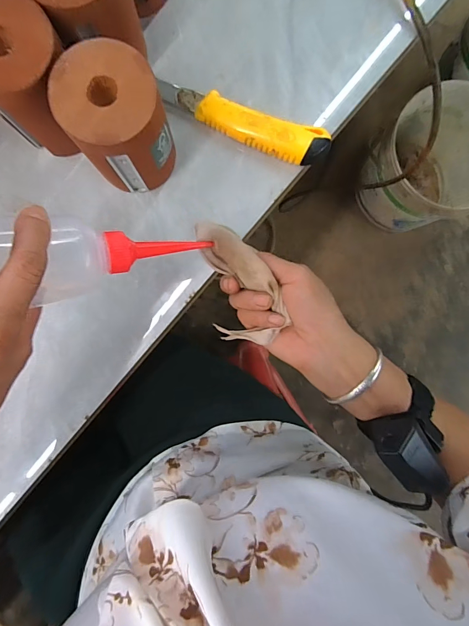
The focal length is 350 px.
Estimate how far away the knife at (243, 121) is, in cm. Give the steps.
Edge pixels: (159, 93), (327, 152)
True span parallel to the image plane ~ 17.7 cm
Apparent span = sqrt((327 - 159)**2 + (152 - 93)**2) = 178 px
Distance from the camera = focal length * true span / apparent span = 350 * 17.7 / 178 = 34.8 cm
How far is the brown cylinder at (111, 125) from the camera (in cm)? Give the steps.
Edge pixels: (85, 40), (134, 192)
True span parallel to the image plane ~ 14.0 cm
Apparent span = sqrt((134 - 85)**2 + (192 - 40)**2) = 160 px
Distance from the camera = focal length * true span / apparent span = 350 * 14.0 / 160 = 30.6 cm
